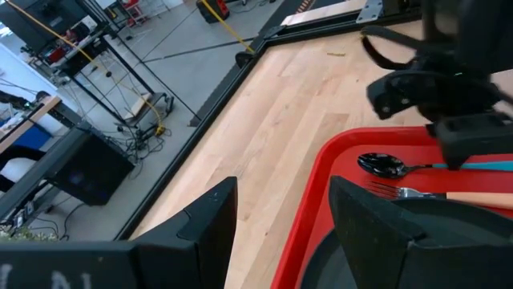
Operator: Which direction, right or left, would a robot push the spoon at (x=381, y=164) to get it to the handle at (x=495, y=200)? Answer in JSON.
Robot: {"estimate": "right"}
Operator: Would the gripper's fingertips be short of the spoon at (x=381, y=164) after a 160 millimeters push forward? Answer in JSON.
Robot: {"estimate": true}
